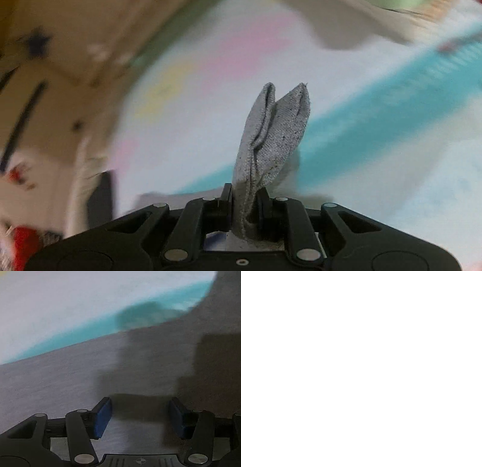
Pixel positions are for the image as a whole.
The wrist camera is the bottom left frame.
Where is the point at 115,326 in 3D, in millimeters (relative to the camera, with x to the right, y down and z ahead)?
(-6, -53, 235)

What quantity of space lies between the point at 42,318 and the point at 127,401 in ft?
0.654

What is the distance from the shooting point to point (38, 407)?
0.170 metres

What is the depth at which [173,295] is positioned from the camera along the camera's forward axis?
0.842 ft

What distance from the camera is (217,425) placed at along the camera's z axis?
0.282ft

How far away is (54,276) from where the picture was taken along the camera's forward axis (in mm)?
337

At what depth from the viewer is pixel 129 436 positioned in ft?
0.449

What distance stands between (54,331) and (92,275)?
140 millimetres

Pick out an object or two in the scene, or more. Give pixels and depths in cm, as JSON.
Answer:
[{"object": "mat", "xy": [65, 288], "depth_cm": 30.3}]

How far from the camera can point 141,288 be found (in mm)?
273

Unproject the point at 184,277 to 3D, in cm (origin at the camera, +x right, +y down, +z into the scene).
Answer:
(10.4, -15.3, 28.0)

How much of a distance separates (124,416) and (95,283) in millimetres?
240

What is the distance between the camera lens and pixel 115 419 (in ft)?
0.474

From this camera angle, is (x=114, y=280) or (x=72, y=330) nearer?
(x=72, y=330)

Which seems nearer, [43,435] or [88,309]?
[43,435]

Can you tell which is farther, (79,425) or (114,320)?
(114,320)

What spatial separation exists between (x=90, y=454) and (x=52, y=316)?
24.3 centimetres

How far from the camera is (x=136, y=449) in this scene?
132 millimetres
